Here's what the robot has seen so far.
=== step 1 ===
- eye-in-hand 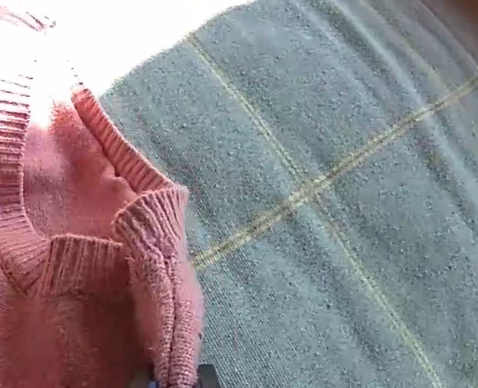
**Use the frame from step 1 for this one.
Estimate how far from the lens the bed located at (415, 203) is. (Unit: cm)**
About 32.3 cm.

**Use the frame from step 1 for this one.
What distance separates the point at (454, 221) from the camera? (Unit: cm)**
About 32.5 cm from the camera.

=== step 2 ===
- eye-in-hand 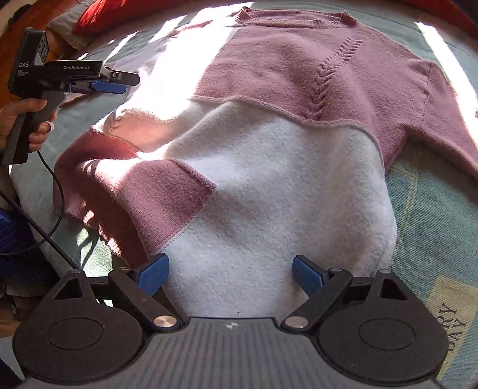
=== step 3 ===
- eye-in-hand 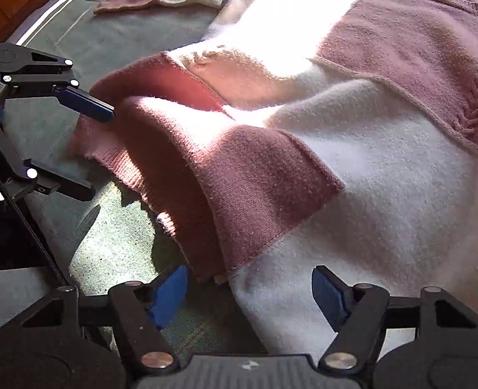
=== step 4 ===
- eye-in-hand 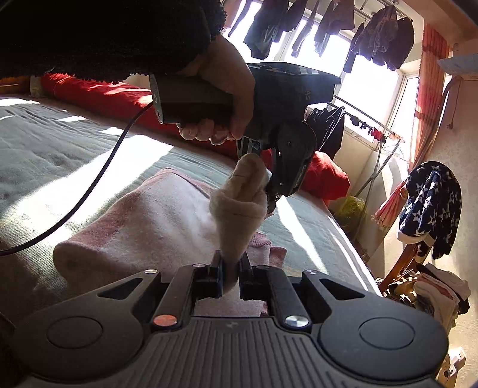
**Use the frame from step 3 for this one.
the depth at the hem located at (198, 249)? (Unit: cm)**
Roughly 22.7 cm from the viewpoint.

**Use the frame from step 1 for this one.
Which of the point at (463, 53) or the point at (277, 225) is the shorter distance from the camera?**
I'd say the point at (277, 225).

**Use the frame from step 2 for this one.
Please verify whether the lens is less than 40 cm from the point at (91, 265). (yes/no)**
yes

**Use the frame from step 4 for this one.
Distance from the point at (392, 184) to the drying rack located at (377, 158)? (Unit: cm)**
My estimate is 42.7 cm.

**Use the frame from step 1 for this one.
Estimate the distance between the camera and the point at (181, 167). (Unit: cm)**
Roughly 29.4 cm.

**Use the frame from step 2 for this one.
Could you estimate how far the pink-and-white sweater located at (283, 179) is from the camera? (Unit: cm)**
Depth: 18.3 cm.

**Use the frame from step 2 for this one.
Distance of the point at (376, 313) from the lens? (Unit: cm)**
Close to 5.3 cm.

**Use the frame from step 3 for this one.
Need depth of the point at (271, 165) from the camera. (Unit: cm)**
21.2 cm from the camera.

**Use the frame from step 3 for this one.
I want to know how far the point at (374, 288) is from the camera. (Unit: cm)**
8.9 cm or so.

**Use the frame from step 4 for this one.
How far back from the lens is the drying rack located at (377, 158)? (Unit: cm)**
Maybe 207.0 cm.

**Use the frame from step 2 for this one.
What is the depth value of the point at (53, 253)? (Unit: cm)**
I'd say 26.6 cm.

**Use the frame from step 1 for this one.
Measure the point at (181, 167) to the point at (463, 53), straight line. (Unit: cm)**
Estimated: 25.4 cm.

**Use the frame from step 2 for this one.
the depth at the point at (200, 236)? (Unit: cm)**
The depth is 18.0 cm.

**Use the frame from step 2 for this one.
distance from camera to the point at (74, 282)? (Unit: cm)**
Somewhere near 7.1 cm.

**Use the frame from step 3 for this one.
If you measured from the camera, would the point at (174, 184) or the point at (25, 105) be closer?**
It's the point at (174, 184).

